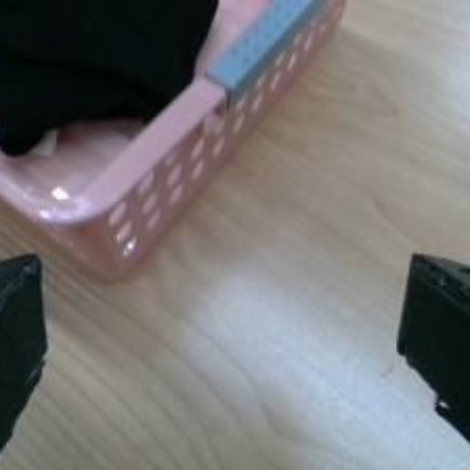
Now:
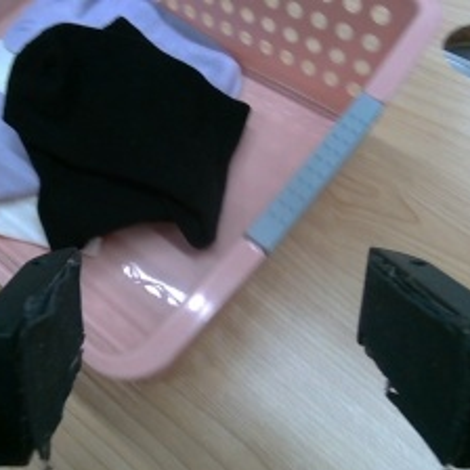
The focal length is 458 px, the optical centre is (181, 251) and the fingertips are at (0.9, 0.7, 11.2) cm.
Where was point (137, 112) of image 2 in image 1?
out of view
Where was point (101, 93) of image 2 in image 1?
out of view
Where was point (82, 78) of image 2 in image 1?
out of view
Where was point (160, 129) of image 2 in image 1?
[118, 13]
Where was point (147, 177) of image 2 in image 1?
[104, 62]
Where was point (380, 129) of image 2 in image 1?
[356, 22]
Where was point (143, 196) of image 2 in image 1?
[100, 84]
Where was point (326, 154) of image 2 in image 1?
[286, 3]
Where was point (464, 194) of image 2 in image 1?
[446, 86]
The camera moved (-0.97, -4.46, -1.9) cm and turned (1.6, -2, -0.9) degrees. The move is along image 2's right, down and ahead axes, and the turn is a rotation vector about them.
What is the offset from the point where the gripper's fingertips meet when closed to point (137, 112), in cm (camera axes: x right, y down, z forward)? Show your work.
In image 1: out of view, so can't triangulate
Depth by eye ≈ 24.8 cm
Right of the camera = (x - centre x) · depth / focal length = (137 - 181) · 24.8 / 458 = -2.4 cm
Down from the camera = (y - centre y) · depth / focal length = (112 - 251) · 24.8 / 458 = -7.5 cm
From the fingertips = (right, down, depth) - fingertips = (-2.4, -7.5, 24.8) - (0.9, 0.7, 11.2) = (-3.3, -8.2, 13.6) cm
Between the fingers? no
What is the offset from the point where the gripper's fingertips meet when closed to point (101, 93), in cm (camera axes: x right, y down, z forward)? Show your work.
In image 1: out of view, so can't triangulate
Depth by eye ≈ 25.4 cm
Right of the camera = (x - centre x) · depth / focal length = (101 - 181) · 25.4 / 458 = -4.4 cm
Down from the camera = (y - centre y) · depth / focal length = (93 - 251) · 25.4 / 458 = -8.8 cm
From the fingertips = (right, down, depth) - fingertips = (-4.4, -8.8, 25.4) - (0.9, 0.7, 11.2) = (-5.3, -9.5, 14.2) cm
Between the fingers? no
